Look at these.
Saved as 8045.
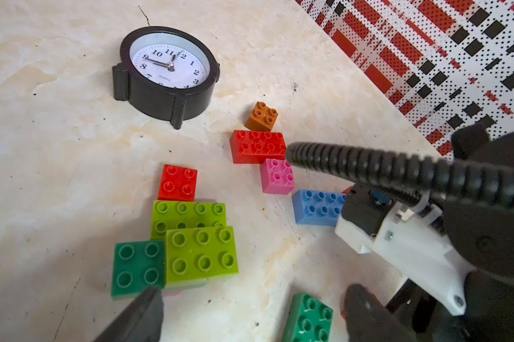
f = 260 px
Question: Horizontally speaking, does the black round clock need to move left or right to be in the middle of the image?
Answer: right

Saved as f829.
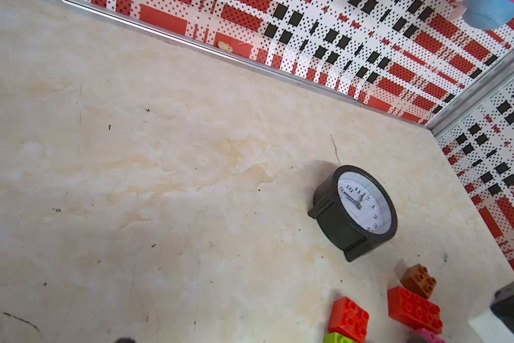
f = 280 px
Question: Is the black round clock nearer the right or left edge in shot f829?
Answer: right

